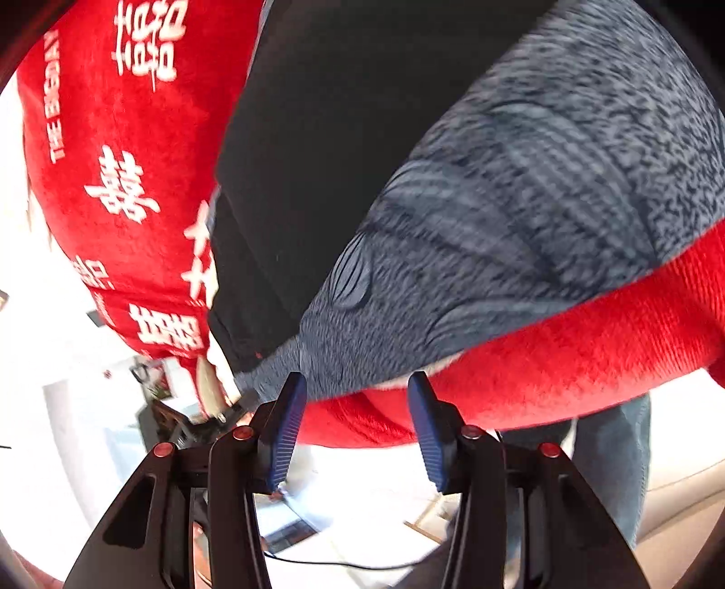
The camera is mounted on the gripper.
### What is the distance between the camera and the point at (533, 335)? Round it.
8 centimetres

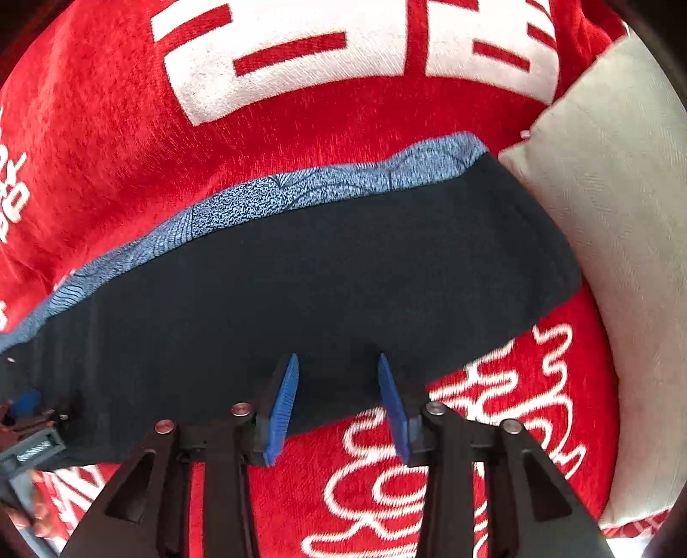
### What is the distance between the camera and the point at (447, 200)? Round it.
16 centimetres

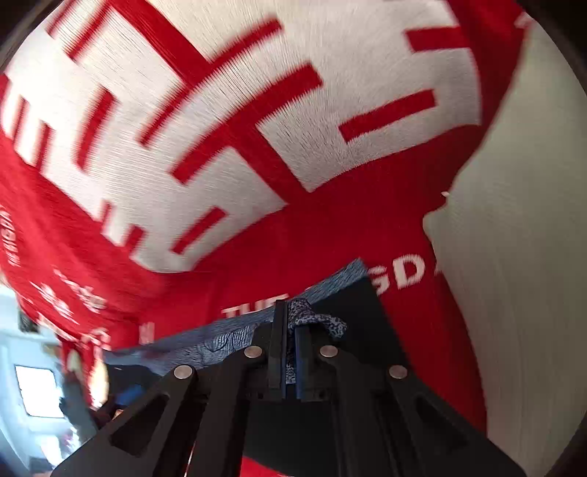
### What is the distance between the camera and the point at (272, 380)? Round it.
7 centimetres

